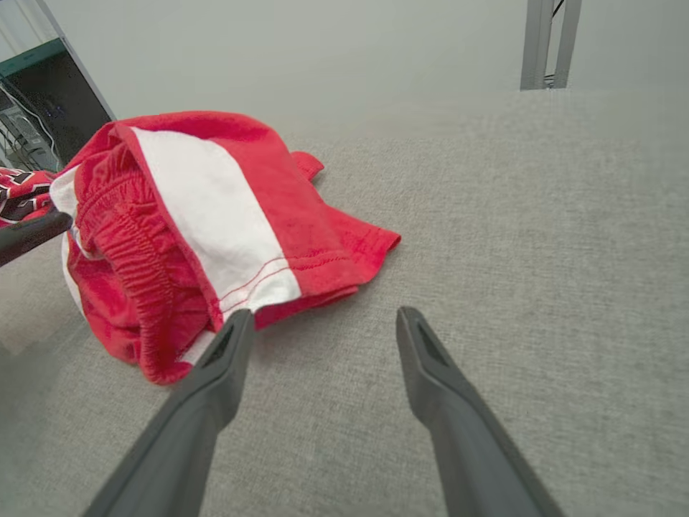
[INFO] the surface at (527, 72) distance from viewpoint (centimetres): 59.5
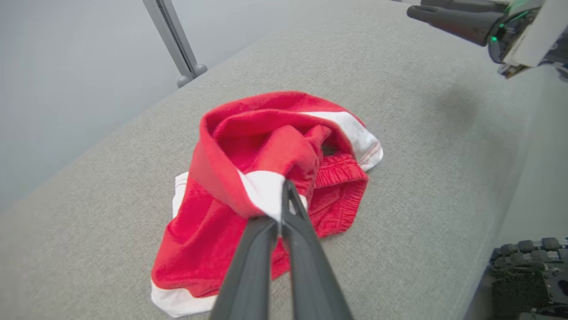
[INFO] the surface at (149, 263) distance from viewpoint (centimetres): 20.9
